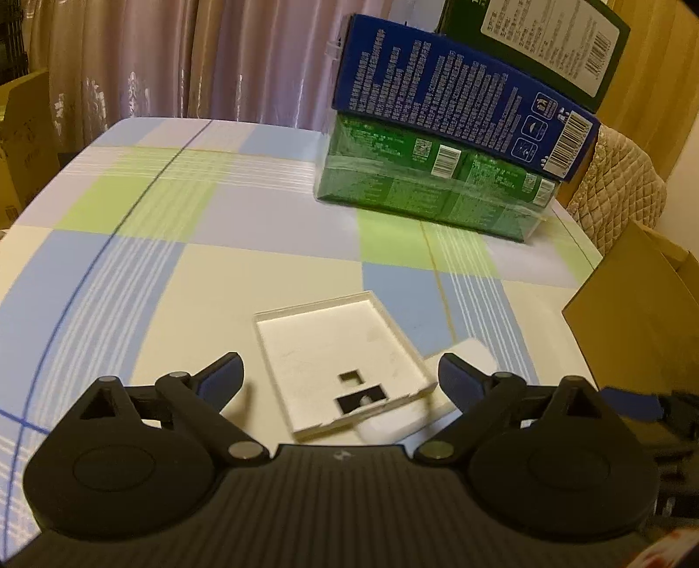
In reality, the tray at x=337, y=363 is 8.5cm wide.
